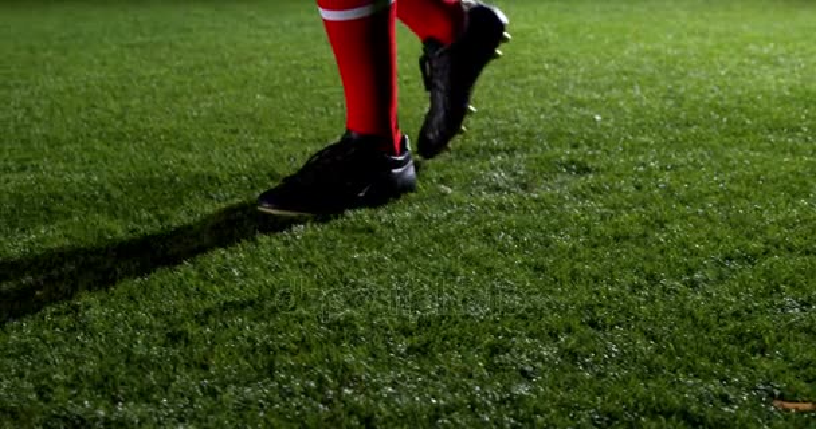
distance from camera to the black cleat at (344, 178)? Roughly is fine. approximately 2.7 metres
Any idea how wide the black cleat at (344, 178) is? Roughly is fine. approximately 0.1 metres
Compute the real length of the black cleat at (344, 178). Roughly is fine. approximately 0.3 metres
